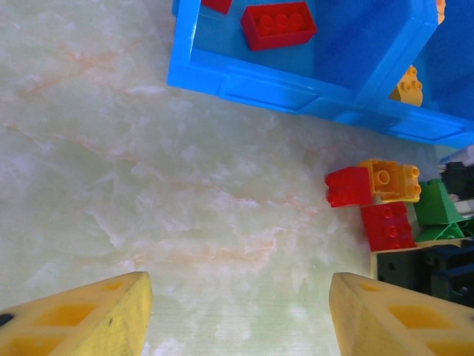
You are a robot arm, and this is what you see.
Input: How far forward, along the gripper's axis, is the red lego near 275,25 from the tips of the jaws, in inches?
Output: Around 8.9 inches forward.
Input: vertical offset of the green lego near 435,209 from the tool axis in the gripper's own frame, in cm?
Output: The gripper should go 8.9 centimetres down.
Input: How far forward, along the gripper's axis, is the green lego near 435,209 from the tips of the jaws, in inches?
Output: Around 6.4 inches forward.
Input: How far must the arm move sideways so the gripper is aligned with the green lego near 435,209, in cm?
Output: 18.6 centimetres to the right, approximately.
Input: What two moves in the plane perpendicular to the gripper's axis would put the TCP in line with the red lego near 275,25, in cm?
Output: Move the gripper 2.9 centimetres to the right and 6.5 centimetres up.
